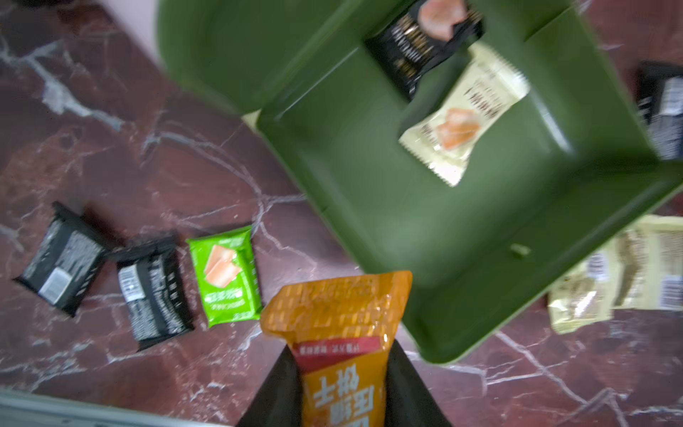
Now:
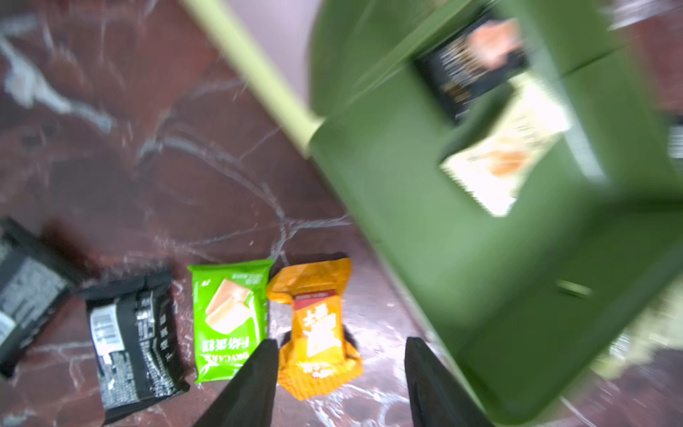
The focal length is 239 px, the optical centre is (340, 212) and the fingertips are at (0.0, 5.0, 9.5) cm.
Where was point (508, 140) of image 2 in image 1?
[460, 111]
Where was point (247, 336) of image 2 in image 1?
[239, 288]
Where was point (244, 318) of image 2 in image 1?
[234, 274]
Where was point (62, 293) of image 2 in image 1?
[99, 256]
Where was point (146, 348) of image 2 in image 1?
[159, 297]
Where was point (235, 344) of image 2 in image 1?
[231, 295]
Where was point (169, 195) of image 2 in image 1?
[168, 179]
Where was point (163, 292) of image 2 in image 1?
[169, 255]
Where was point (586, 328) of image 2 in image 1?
[515, 283]
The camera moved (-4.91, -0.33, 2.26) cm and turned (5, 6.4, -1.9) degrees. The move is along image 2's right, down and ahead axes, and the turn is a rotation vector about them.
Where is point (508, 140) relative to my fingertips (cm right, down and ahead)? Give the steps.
In image 1: (460, 111)
Lens distortion: small
Corrected for the turn = (460, 111) rotated by (-5, -6.4, 1.9) degrees = (428, 142)
Shift in x = 428 - 508 = -80 px
Pixels from centre = 428 - 340 = 88 px
Depth = (focal length · move right - pixels from centre · move ahead) / shift = (239 · (-4.91) - 88 · 2.26) / (-80) = (-1173.49 - 198.88) / (-80) = -1372.37 / (-80) = 17.2 cm
Right of the camera ≈ 12.1 cm
Down from the camera ≈ -4.8 cm
From the fingertips = (right, down, depth) - fingertips = (12.1, -4.8, 17.2) - (0.0, 5.0, 9.5) = (12.1, -9.8, 7.7) cm
Between the fingers? no
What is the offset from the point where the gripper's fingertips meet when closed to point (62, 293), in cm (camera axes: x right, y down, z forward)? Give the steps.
In image 1: (99, 256)
Lens distortion: small
Corrected for the turn = (99, 256) rotated by (-5, -6.4, 1.9) degrees = (30, 276)
Shift in x = 30 - 62 = -32 px
Pixels from centre = 30 - 340 = -310 px
Depth = (focal length · move right - pixels from centre · move ahead) / shift = (239 · (-4.91) - (-310) · 2.26) / (-32) = (-1173.49 - (-700.6)) / (-32) = -472.89 / (-32) = 14.8 cm
Right of the camera ≈ -17.3 cm
Down from the camera ≈ 4.7 cm
From the fingertips = (right, down, depth) - fingertips = (-17.3, 4.7, 14.8) - (0.0, 5.0, 9.5) = (-17.3, -0.3, 5.3) cm
Between the fingers? no
